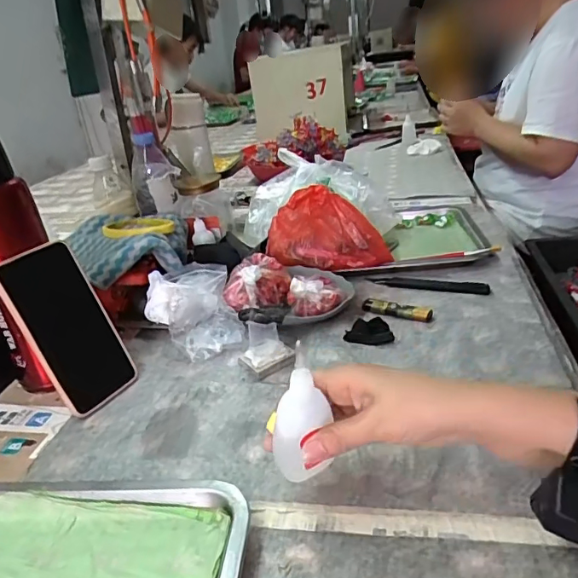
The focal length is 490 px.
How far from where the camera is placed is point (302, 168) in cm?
77.1

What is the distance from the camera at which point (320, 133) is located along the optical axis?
1.109m

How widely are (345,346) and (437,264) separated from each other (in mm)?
196

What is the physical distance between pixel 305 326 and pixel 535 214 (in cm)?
78.2

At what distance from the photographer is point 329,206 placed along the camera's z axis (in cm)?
63.1

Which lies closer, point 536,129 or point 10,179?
point 10,179

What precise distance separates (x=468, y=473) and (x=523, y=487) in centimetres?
3.7

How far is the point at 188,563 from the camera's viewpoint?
32.4cm

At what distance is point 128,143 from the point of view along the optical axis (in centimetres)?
84.7

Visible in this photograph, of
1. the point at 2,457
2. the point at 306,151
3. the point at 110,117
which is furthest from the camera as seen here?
the point at 306,151

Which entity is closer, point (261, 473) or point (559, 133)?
point (261, 473)

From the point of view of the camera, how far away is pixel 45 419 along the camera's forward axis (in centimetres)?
48.1

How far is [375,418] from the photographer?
311 millimetres

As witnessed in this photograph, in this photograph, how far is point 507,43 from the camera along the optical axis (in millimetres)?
1425

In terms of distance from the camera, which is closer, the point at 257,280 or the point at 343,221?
the point at 257,280

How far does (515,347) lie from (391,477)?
0.678ft

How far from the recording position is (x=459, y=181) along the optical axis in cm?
99.2

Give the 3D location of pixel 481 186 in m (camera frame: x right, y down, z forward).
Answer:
(0.479, -0.256, 1.221)

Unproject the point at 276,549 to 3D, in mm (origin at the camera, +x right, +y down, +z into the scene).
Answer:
(-8, 175, 329)

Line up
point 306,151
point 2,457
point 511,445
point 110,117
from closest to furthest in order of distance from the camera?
point 511,445 → point 2,457 → point 110,117 → point 306,151

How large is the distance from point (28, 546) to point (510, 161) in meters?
1.096

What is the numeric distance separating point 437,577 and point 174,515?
18.3 centimetres

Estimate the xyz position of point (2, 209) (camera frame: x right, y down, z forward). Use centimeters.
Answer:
(-26.6, -7.4, 45.5)
